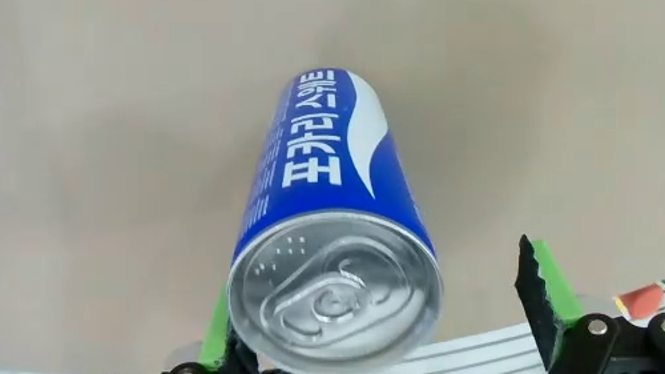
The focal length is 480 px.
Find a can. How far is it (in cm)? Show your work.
Pixel: (335, 285)
Edge pixels: (232, 260), (410, 195)
Span in pixels = √((410 − 232)² + (260 − 195)²) = 189 px
Real span ≈ 4.7 cm
Distance from the camera = focal length × real span / span in pixels = 480 × 4.7 / 189 = 11.9 cm
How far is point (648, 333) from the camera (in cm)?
8.6
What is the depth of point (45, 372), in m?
0.289
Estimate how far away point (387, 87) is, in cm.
22.9
